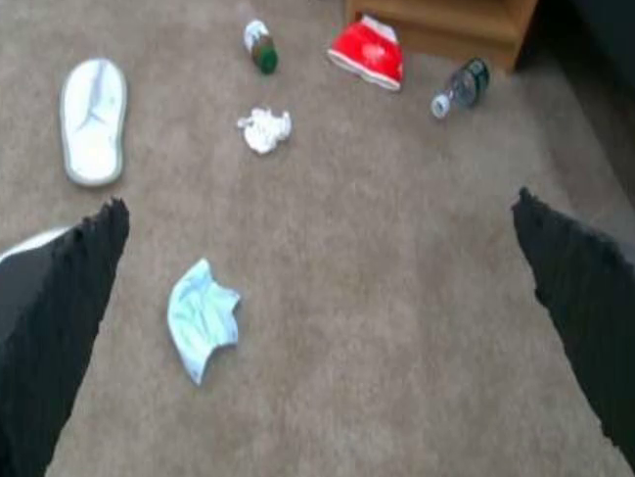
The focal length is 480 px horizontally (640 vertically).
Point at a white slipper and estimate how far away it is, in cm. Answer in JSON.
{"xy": [94, 97], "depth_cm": 82.0}
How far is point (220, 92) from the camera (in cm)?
92.1
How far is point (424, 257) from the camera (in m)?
0.74
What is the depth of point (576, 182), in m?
0.90
